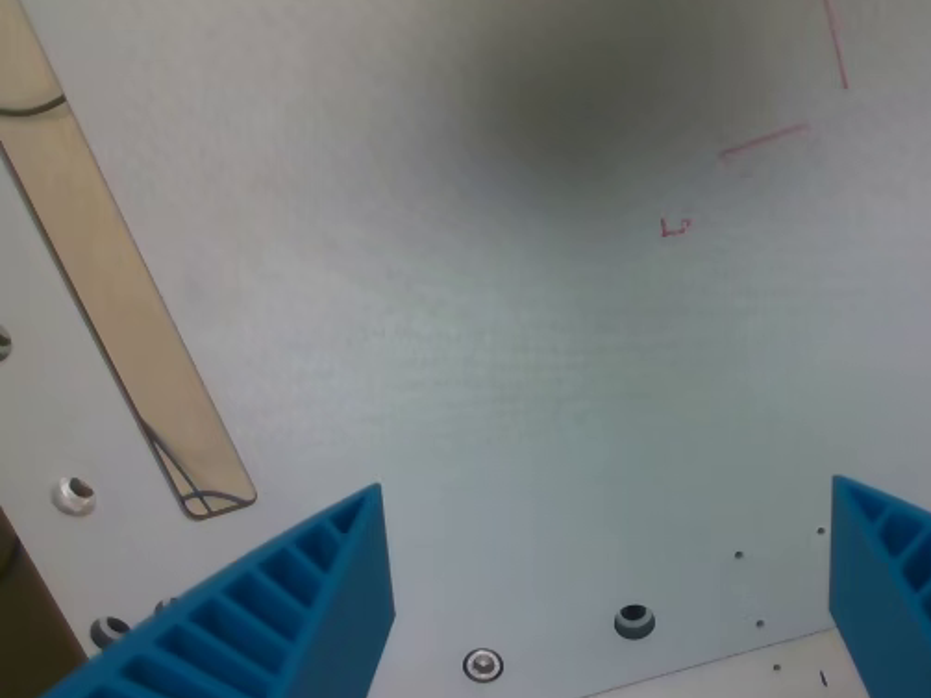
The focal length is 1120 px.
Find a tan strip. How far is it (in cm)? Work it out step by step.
Position in the image: (130, 286)
Edges: (62, 268), (130, 235)
Apparent span = sqrt((130 - 62)**2 + (268 - 235)**2) = 76 px
True span ~ 3.0 cm
Depth = focal length * true span / apparent span = 1120 * 3.0 / 76 = 44.2 cm
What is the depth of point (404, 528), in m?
0.47
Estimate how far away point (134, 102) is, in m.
0.40
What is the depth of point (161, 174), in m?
0.41
